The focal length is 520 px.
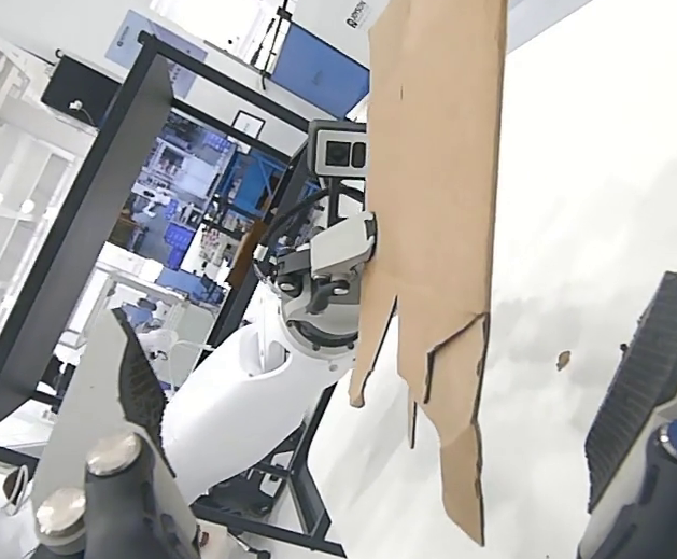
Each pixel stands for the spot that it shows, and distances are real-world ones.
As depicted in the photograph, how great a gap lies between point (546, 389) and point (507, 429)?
0.140 ft

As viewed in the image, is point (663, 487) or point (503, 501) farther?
point (503, 501)

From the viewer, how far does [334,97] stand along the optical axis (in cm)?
339.1

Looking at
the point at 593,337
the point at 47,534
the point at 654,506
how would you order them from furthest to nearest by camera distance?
1. the point at 593,337
2. the point at 47,534
3. the point at 654,506

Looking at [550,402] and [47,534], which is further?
[550,402]

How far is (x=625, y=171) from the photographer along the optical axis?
0.333 meters

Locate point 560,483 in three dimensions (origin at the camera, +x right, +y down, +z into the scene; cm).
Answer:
(12.6, 11.9, 28.9)

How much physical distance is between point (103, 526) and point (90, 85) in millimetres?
3790

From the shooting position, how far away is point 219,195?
3.264 meters

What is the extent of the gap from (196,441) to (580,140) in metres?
0.395

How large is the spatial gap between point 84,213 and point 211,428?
631mm

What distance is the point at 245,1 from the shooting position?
4.699 metres

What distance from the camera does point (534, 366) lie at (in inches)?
13.85

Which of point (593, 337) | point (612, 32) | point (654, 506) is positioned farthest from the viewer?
point (612, 32)

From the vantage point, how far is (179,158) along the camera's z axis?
341.1cm

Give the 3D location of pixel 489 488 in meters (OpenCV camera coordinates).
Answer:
(0.101, 0.144, 0.348)

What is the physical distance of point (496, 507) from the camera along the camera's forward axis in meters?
0.334

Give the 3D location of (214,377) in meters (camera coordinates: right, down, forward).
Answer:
(-0.100, 0.084, 0.452)

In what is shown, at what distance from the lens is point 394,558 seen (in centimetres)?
42.4

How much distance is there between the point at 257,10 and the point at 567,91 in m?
4.877

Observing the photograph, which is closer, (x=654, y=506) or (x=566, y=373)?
(x=654, y=506)

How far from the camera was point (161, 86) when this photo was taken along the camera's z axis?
1040mm

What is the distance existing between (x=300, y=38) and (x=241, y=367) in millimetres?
3026
